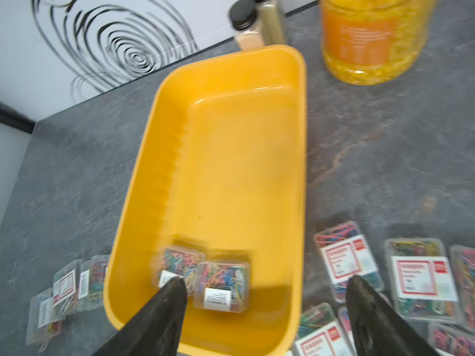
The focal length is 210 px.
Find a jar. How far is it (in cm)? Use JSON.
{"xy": [243, 11], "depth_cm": 29.6}
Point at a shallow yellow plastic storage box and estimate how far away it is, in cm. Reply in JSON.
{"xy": [216, 190], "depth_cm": 33.7}
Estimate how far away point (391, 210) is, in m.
0.256
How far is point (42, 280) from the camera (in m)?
0.404
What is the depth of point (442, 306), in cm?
19.7
